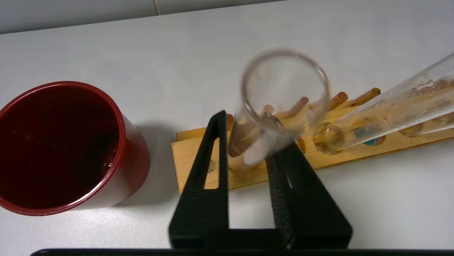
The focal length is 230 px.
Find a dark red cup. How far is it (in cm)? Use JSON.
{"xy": [64, 149], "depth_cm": 19.2}
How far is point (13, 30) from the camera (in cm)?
27.1
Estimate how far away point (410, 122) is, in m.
0.097
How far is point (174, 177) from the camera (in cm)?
22.5
